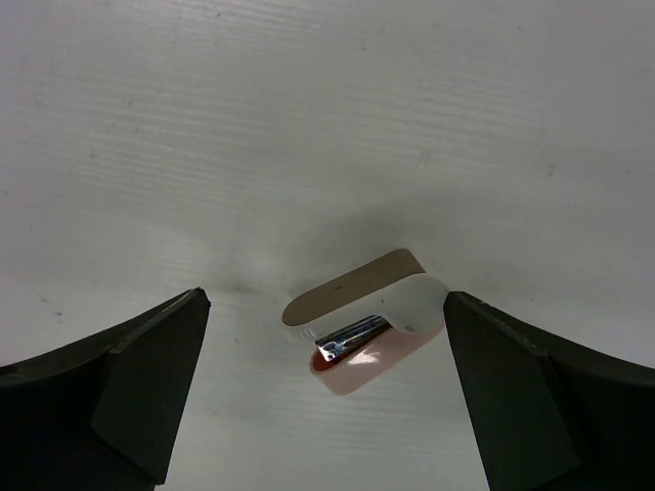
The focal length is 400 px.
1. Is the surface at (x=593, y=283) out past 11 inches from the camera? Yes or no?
No
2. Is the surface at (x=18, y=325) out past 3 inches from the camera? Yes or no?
Yes
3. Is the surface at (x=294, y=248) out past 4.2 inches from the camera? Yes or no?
Yes
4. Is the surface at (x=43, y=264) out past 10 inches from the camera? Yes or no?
No
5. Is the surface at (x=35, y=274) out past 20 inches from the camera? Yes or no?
No
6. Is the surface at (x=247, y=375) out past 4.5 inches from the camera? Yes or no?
Yes
